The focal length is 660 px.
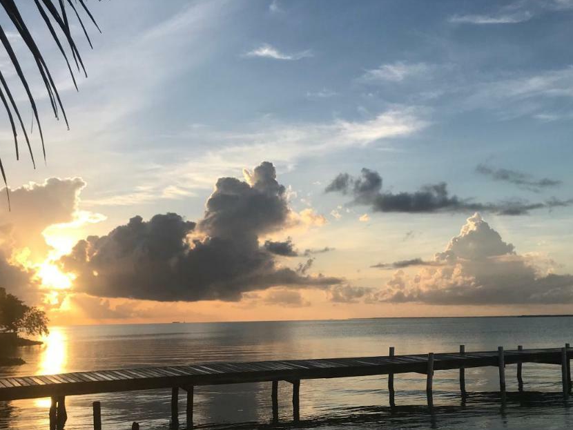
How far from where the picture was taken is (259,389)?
50.9 meters

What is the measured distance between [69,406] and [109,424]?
10.1m

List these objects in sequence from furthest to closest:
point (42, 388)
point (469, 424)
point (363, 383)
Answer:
1. point (363, 383)
2. point (469, 424)
3. point (42, 388)

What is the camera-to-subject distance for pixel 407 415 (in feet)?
107

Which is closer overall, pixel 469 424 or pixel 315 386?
pixel 469 424

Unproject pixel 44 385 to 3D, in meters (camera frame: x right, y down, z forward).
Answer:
(-8.64, 6.12, 24.13)

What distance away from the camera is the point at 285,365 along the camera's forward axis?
99.3ft

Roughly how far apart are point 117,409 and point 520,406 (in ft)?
74.4

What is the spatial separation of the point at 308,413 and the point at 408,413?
17.6 feet

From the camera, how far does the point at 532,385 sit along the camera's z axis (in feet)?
149

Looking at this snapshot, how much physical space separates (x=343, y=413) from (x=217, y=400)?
11850 millimetres

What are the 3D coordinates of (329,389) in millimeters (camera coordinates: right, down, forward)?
(3149, 12688, 47608)

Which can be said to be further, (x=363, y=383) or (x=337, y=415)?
(x=363, y=383)

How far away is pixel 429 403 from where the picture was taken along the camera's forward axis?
34.3 m

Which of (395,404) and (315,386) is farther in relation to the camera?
(315,386)

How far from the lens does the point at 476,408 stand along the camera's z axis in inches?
1350

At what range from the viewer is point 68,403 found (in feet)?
142

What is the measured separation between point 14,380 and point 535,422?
2201 cm

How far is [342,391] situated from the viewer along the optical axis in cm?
4594

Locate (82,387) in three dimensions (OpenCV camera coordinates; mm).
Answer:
(-7594, 6459, 25058)

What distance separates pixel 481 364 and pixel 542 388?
9.95 m

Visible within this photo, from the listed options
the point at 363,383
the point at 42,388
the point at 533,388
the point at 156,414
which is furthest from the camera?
the point at 363,383

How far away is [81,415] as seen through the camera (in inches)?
1448
